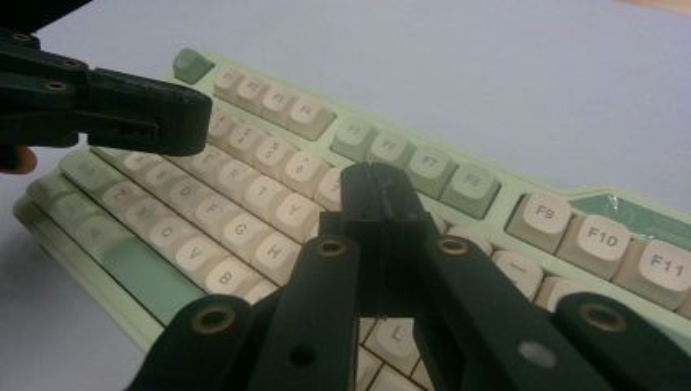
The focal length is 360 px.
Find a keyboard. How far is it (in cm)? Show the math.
Position in the image: (168, 230)
Edges: (22, 198), (652, 202)
Size in the image = sqrt((652 - 22)^2 + (202 - 198)^2) = 630 px
True size ≈ 28.9 cm
Depth = focal length * true size / size in the image = 360 * 28.9 / 630 = 16.5 cm
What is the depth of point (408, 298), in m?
0.079
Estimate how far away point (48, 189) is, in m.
0.178
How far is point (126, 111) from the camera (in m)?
0.123
